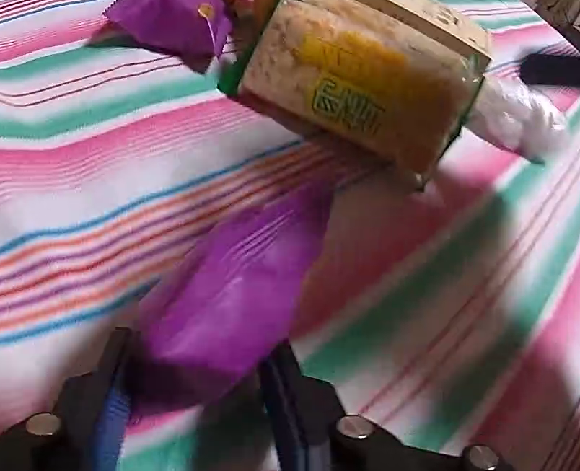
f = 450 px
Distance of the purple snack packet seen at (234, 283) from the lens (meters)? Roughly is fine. The purple snack packet seen at (234, 283) sits about 0.10 meters away.
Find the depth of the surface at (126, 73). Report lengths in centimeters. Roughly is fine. Close to 19 centimeters.
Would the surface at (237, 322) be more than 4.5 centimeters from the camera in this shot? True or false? True.
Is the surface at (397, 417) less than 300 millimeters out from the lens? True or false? True.
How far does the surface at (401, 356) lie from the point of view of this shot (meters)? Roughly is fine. The surface at (401, 356) sits about 0.15 meters away.
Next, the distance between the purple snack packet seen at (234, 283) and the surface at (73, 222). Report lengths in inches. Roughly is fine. Just about 3 inches.
